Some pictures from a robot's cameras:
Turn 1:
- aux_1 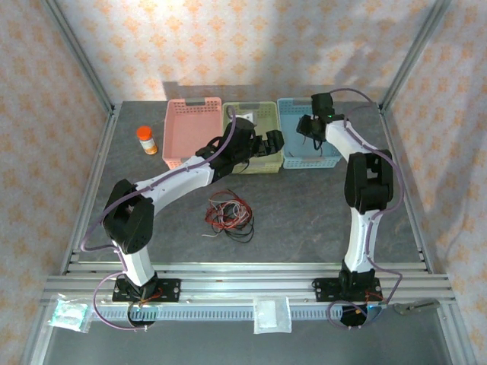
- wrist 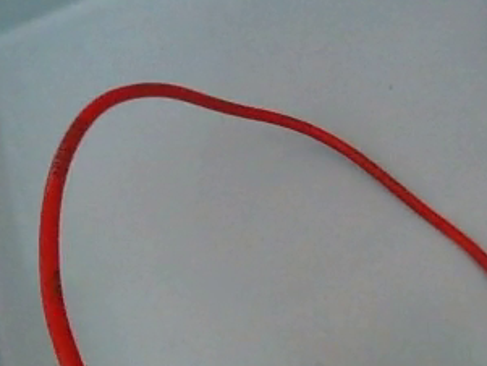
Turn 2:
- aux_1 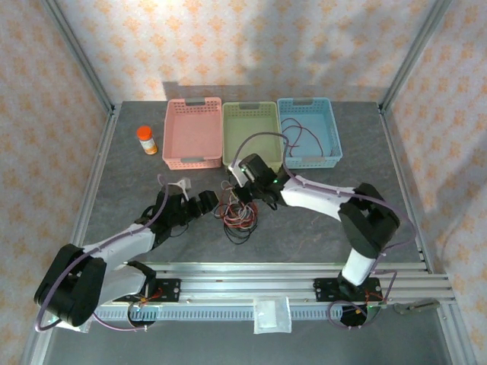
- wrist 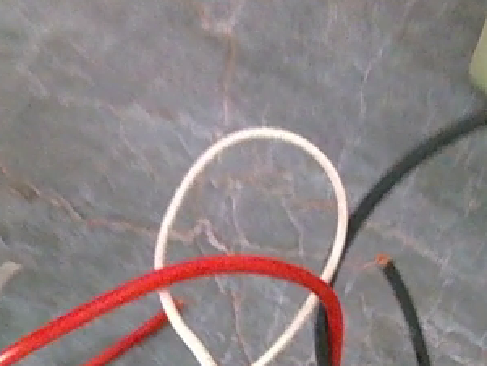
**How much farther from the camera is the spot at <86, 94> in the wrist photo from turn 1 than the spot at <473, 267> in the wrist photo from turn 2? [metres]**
0.032 meters

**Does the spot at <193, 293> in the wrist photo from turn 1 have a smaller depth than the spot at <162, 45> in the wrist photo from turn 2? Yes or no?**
yes

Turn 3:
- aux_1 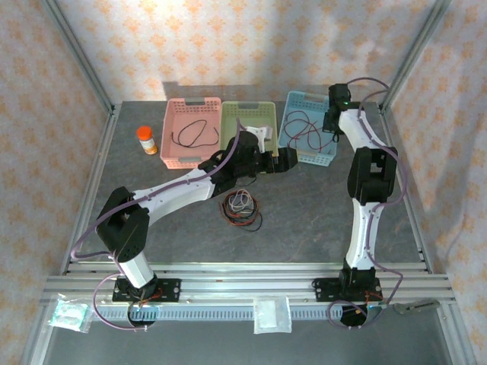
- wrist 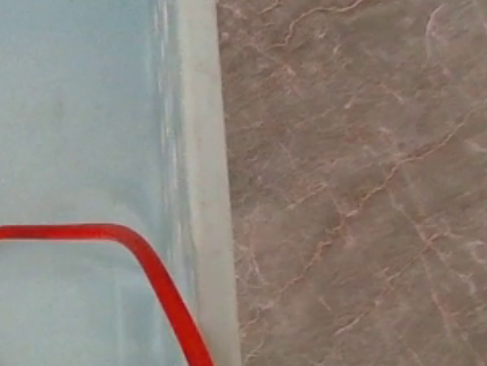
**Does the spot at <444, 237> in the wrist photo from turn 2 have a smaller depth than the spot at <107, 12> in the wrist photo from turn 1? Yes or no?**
yes

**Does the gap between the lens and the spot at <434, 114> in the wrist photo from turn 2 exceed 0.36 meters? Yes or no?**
no

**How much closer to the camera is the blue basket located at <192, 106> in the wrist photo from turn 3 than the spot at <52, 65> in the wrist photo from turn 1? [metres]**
0.104 meters

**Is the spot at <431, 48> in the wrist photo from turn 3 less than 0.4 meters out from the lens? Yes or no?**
yes

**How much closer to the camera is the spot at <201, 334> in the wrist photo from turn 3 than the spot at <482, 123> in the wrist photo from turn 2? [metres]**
0.088 meters

